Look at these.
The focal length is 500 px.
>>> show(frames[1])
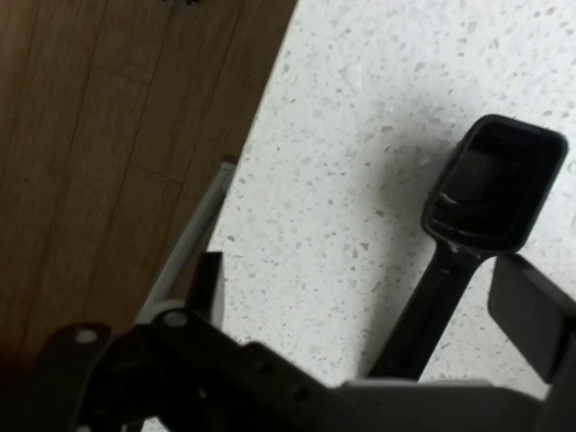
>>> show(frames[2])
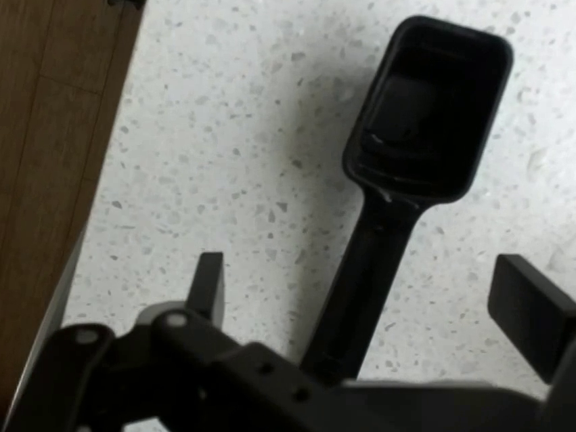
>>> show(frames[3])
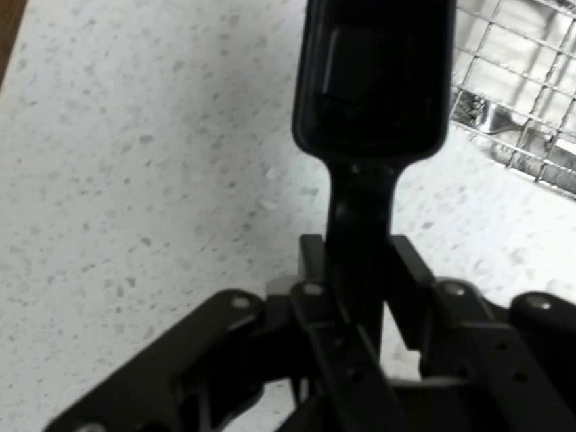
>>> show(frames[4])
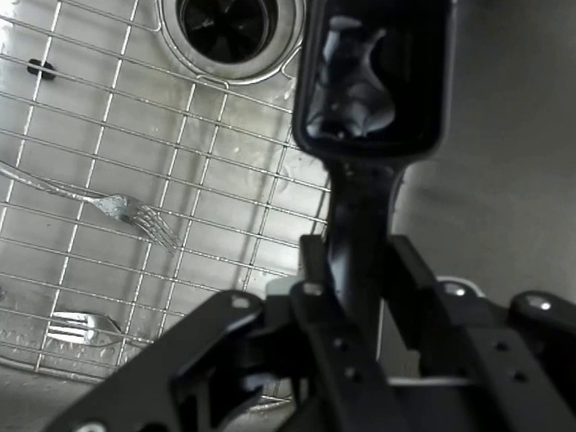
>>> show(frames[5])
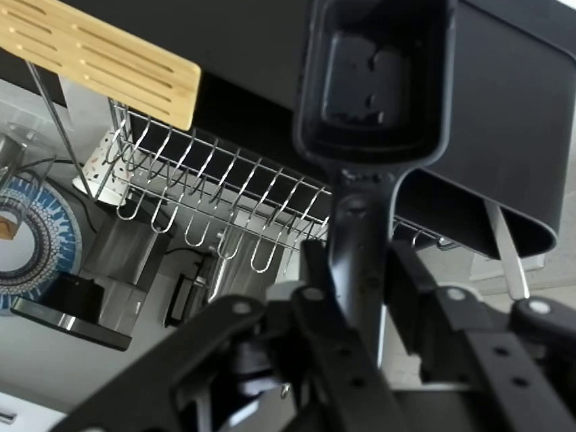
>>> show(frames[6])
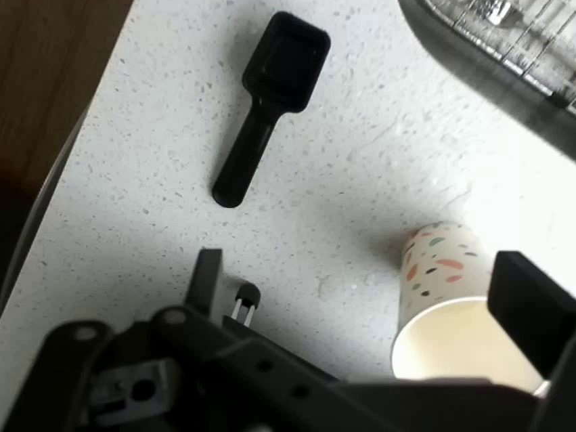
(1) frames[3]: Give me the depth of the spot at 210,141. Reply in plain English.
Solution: Somewhere near 7.2 inches.
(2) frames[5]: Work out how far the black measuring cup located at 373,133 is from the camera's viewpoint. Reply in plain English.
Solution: It's 5.7 inches away.
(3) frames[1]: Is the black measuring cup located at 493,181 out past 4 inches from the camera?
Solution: Yes.
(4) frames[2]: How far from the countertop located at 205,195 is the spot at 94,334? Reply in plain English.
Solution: Approximately 3.6 inches.
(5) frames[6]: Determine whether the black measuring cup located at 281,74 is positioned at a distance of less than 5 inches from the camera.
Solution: No.
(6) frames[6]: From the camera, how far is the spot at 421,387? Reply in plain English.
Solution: 3.8 inches, roughly.
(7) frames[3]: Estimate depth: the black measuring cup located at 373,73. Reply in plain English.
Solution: Depth: 5.8 inches.
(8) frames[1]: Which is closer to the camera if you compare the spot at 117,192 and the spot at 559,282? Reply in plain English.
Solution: Looks like the spot at 559,282.
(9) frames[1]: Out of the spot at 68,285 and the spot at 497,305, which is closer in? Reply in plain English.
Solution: The nearer one is the spot at 497,305.
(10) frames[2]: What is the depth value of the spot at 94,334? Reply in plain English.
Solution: Somewhere near 4.1 inches.
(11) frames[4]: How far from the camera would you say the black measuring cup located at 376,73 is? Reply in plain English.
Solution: It's roughly 6.0 inches from the lens.
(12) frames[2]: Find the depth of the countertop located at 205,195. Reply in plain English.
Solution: Roughly 7.4 inches from the viewpoint.
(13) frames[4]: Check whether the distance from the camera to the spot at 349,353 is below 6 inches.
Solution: Yes.
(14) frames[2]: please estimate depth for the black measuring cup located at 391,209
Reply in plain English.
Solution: Roughly 6.8 inches from the viewpoint.
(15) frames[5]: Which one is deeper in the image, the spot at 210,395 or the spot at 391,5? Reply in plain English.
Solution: It's the spot at 391,5.
